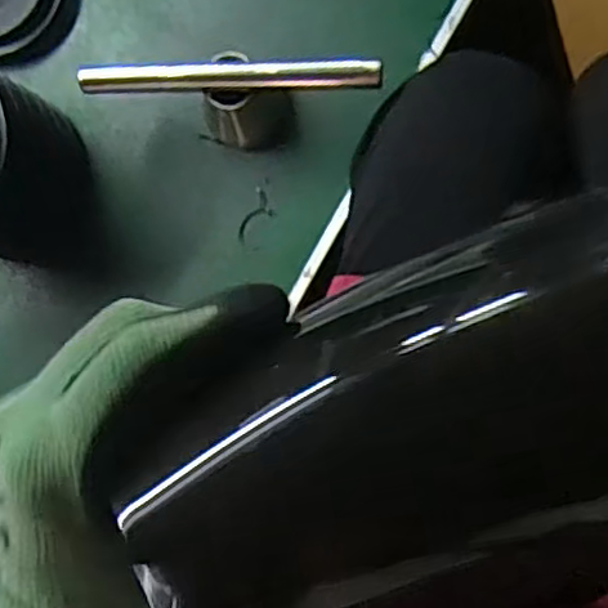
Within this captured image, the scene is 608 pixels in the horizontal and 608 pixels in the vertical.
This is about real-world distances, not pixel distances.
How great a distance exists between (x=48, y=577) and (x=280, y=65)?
1.249 ft

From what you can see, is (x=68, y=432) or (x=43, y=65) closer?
(x=68, y=432)

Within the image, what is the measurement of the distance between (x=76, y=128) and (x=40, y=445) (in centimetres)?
43.9

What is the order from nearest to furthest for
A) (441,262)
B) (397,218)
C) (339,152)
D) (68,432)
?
(68,432)
(441,262)
(397,218)
(339,152)

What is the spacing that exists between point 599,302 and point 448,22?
0.354 meters

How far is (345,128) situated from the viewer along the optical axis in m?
0.592

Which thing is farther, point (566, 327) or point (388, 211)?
point (388, 211)

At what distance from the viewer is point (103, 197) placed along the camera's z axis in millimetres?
614

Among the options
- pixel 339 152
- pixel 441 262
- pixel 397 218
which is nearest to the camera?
pixel 441 262

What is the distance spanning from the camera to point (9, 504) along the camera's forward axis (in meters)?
0.224

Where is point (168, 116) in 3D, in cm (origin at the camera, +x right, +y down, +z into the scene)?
(-10.2, -13.9, 60.3)

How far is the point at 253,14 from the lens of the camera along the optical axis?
612mm

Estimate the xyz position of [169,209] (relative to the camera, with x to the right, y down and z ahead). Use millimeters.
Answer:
(-102, -71, 603)

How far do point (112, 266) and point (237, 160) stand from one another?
12.9 cm

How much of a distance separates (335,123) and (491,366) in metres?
0.340

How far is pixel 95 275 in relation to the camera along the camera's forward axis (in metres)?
0.619

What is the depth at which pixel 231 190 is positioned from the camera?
590 mm

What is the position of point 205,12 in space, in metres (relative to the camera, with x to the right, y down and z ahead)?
(-0.074, -0.217, 0.611)

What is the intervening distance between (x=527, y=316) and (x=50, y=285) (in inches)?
16.63

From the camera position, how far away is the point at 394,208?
507 millimetres

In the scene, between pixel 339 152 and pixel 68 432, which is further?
pixel 339 152

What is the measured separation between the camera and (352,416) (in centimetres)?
29.6

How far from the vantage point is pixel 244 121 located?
59.0 centimetres
